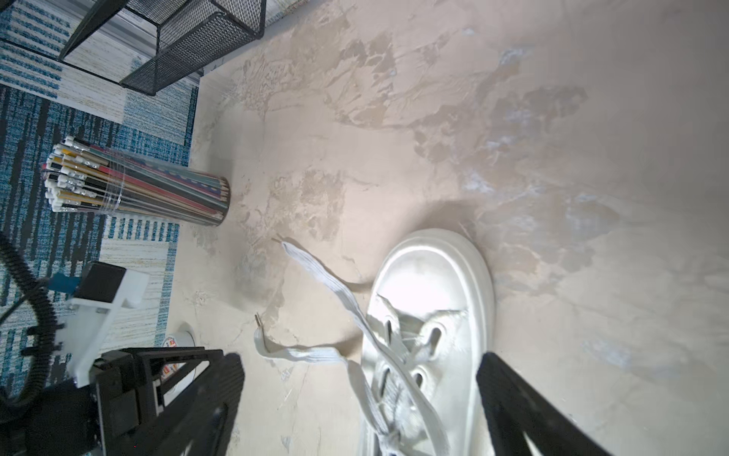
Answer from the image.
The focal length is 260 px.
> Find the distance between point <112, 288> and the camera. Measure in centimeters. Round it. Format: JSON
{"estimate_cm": 23}
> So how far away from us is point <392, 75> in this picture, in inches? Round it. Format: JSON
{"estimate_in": 11}
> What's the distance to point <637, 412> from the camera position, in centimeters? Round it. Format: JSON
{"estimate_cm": 15}
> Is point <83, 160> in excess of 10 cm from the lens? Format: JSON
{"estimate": true}
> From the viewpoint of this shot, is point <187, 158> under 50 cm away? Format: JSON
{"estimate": false}
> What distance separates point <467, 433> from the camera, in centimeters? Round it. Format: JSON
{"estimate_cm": 16}
